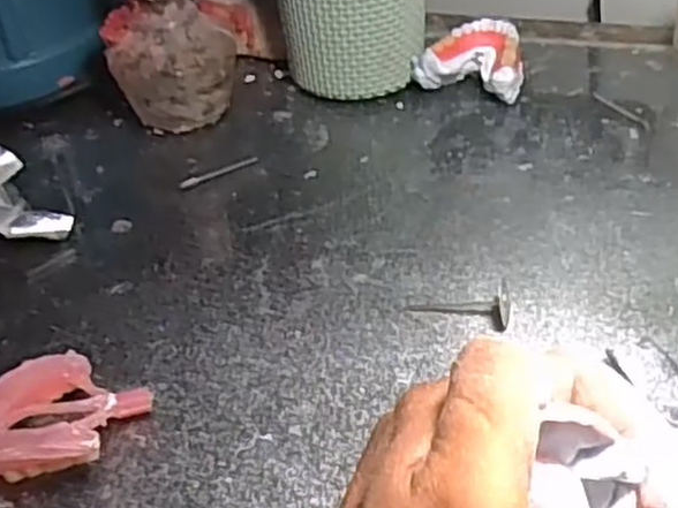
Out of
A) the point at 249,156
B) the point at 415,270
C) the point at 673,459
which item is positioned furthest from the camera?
the point at 249,156

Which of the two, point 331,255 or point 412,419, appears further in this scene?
point 331,255

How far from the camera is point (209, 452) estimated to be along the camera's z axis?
0.326 metres

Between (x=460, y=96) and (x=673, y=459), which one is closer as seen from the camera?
(x=673, y=459)

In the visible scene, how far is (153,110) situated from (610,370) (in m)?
0.308

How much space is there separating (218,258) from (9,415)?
0.124 meters

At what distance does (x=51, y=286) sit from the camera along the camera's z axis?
0.414 meters

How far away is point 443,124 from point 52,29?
257 millimetres

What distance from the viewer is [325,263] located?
1.348 feet

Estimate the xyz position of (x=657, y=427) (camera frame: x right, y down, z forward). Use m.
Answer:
(0.120, 0.065, 0.315)

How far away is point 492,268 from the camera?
1.301ft

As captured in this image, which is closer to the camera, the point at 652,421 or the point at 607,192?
the point at 652,421

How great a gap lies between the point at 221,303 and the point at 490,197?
15.1 centimetres

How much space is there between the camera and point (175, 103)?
51.6 centimetres

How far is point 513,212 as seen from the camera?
0.431 m

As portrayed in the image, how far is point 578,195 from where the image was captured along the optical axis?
17.25 inches

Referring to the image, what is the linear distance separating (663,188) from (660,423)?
164mm

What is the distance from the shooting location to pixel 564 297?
1.237 feet

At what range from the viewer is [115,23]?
0.496m

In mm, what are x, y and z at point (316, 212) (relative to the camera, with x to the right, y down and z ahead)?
(-12, -22, 444)

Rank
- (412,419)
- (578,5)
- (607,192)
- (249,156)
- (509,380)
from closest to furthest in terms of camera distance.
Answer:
1. (509,380)
2. (412,419)
3. (607,192)
4. (249,156)
5. (578,5)

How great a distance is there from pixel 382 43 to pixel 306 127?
0.222ft

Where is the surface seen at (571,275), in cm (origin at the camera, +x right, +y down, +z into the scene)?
(10.7, 1.0, 38.8)
